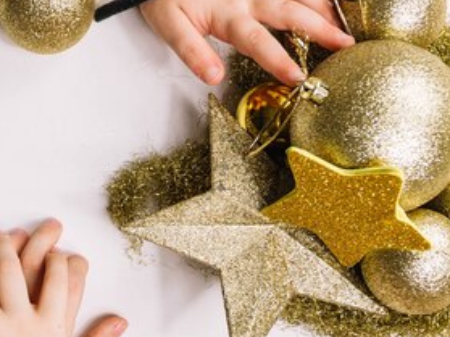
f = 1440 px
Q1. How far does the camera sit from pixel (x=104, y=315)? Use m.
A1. 0.932 metres.

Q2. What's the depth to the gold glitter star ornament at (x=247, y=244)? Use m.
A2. 0.853 metres.

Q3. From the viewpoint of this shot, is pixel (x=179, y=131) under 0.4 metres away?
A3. Nope.

